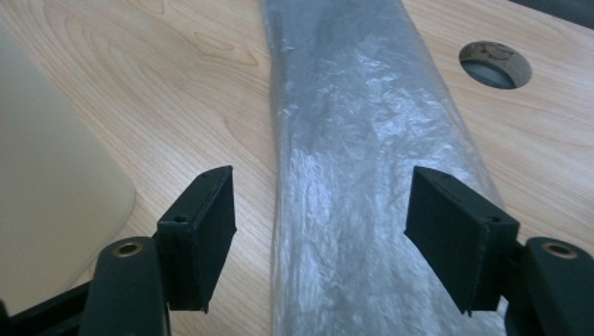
Camera distance of the bag at pixel (364,174) (centimeters)?
Answer:
16.4
Is pixel (164,241) located more distant from the camera compared to pixel (135,213)?
Answer:
no
Find the real distance, not the image one, between the bag at pixel (364,174) and pixel (135,213). In centimeters, please.
Answer:
12.1
Tell me the distance from the camera to pixel (182,21). In centimeters, please.
Answer:
23.4
I want to know how far pixel (481,20) is from the camera. In centimeters, please.
Answer:
24.2
